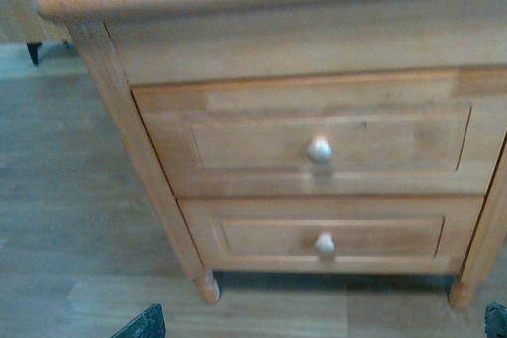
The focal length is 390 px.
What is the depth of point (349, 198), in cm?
46.8
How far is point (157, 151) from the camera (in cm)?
44.7
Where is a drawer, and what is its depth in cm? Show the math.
Location: (372, 233)
Opposite edges: (192, 234), (470, 234)
Size in the image = 470 - 192 = 278 px
Actual size ≈ 37.0 cm
Distance from the camera = focal length * actual size / size in the image = 390 * 37.0 / 278 = 51.9 cm
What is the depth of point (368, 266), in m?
0.566
